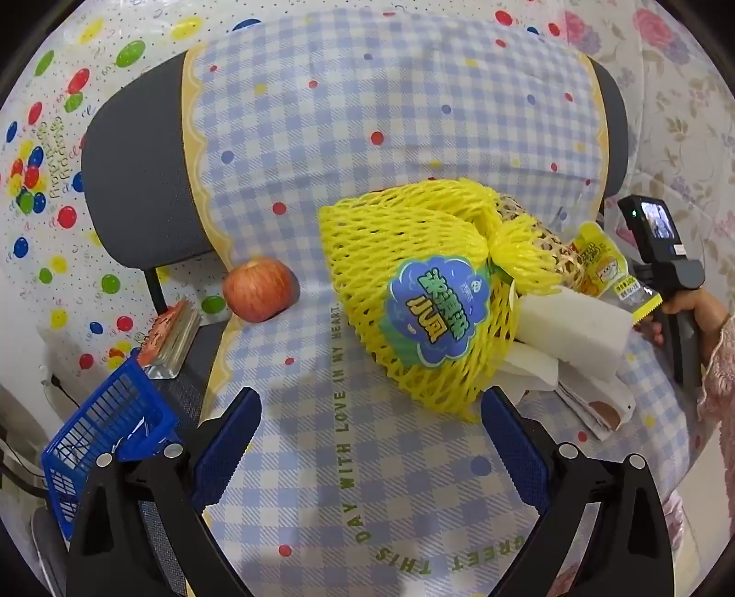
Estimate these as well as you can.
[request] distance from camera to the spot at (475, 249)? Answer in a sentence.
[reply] The camera is 167 mm from the spot at (475, 249).
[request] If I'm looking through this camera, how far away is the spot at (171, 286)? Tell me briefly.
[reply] About 426 mm.
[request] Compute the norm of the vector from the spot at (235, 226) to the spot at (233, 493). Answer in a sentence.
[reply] They're about 268 mm apart.
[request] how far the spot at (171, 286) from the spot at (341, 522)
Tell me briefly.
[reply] Somewhere around 482 mm.
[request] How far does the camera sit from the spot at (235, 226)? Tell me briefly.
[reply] About 285 mm from the camera.
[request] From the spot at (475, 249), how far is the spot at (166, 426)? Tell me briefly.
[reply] Estimated: 243 mm.
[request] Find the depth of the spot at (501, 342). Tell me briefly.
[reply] Depth: 166 mm.
